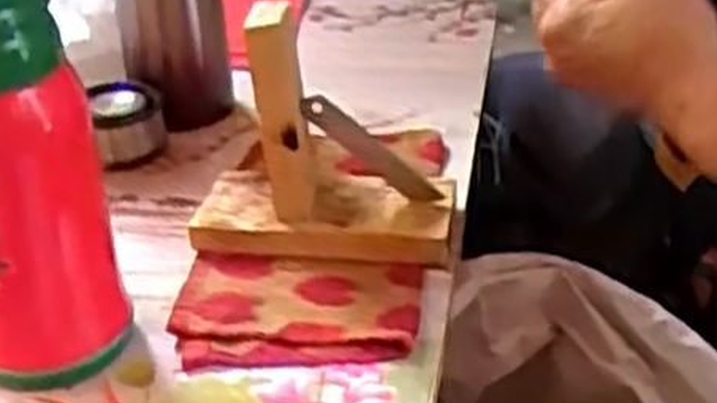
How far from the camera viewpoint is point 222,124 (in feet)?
2.737

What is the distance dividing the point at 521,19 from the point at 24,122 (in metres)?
1.554

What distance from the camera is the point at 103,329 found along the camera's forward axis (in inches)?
23.84

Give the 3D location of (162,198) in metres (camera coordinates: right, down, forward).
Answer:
(-0.121, -0.002, 0.739)

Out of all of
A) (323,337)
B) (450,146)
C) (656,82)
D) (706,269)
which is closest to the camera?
(656,82)

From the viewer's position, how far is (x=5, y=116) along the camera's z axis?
542 millimetres

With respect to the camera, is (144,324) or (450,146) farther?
(450,146)

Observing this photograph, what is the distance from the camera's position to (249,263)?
2.195 feet

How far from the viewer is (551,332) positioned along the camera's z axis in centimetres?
85.8

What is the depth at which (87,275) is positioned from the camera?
596 mm

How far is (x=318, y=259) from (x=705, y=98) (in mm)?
230

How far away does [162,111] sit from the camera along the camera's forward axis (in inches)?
31.21

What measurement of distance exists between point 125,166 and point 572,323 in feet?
1.076

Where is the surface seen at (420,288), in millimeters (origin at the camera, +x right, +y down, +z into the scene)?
(34, 48, 655)

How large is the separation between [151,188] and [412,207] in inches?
6.91

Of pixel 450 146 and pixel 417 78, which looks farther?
pixel 417 78

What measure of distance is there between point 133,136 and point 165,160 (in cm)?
2.7

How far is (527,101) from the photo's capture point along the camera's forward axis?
4.139ft

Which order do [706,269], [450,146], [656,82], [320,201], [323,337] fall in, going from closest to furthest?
1. [656,82]
2. [323,337]
3. [320,201]
4. [450,146]
5. [706,269]

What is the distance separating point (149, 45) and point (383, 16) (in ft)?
0.893

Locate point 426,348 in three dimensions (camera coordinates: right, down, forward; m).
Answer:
(0.034, 0.074, 0.600)

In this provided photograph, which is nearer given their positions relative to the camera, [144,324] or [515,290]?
[144,324]

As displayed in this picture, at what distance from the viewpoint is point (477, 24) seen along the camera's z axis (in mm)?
969
